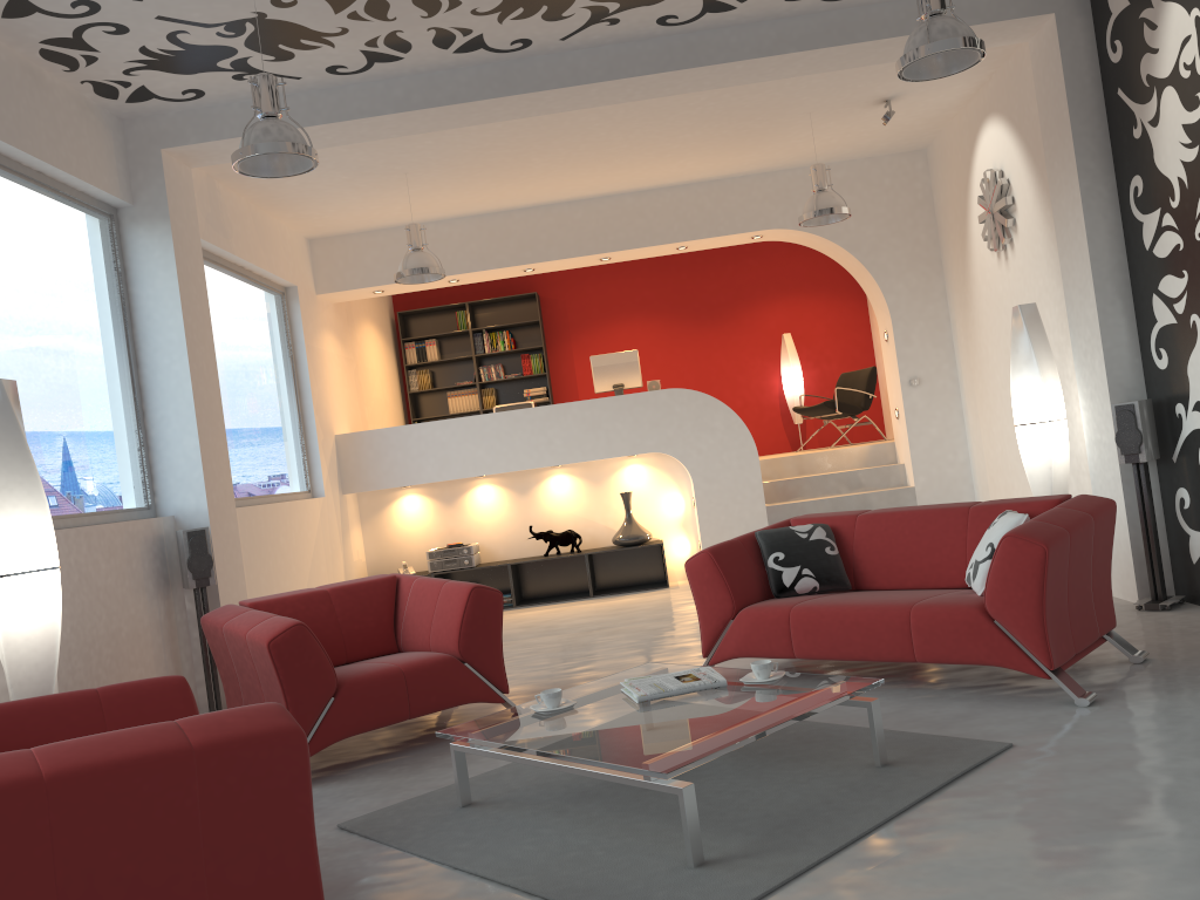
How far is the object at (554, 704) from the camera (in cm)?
381.7
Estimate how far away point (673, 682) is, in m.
3.885
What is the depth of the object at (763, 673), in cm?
382.0
